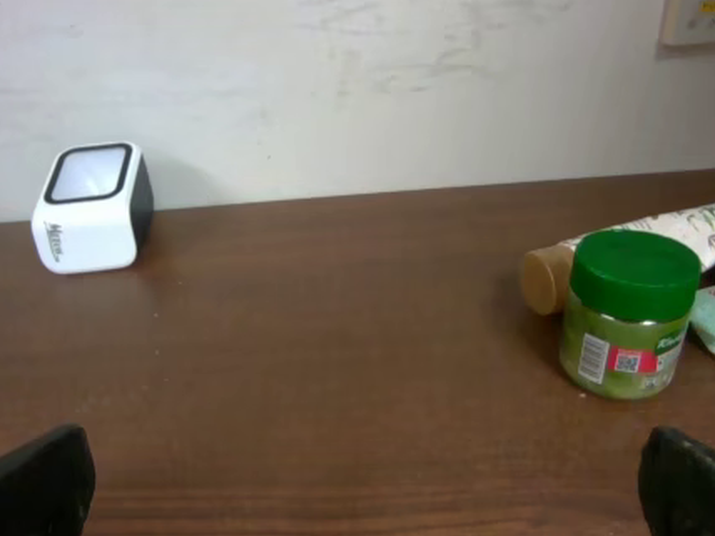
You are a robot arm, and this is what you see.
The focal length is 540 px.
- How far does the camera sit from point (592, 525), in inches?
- 10.1in
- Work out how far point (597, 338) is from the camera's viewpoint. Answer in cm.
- 30.9cm
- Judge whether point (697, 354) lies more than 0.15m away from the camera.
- yes
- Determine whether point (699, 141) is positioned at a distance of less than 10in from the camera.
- no
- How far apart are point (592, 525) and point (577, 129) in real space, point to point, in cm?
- 45.8cm
